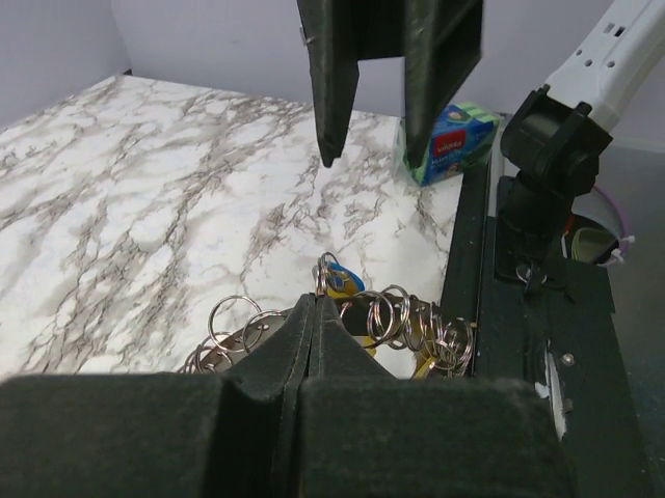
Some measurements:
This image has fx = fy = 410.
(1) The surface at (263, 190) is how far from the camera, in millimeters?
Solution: 529 mm, roughly.
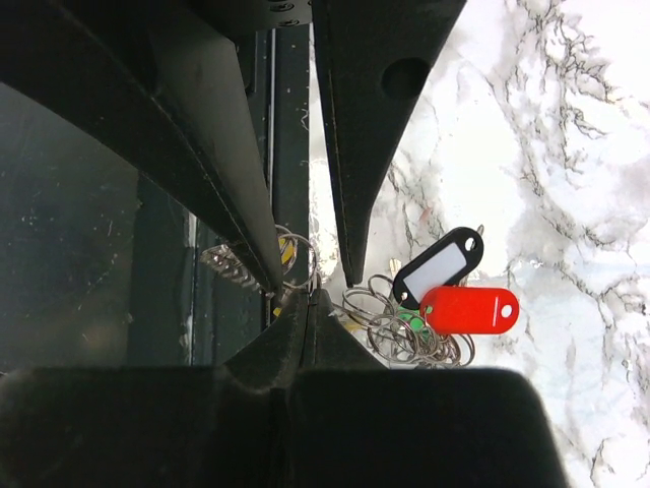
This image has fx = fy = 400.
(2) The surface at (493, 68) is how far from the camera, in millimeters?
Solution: 305 mm, roughly.
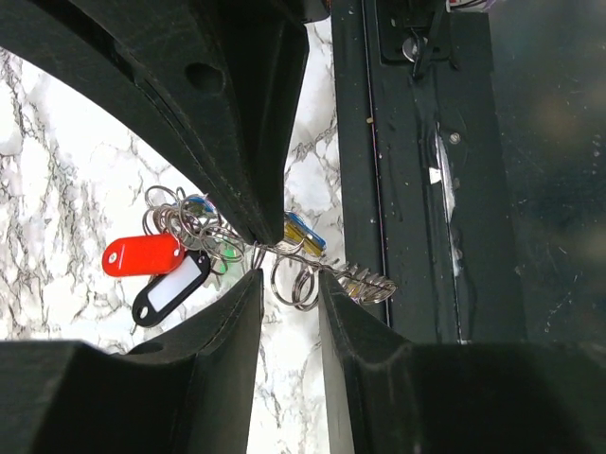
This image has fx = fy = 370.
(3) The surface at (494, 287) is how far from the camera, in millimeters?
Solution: 342 mm, roughly.
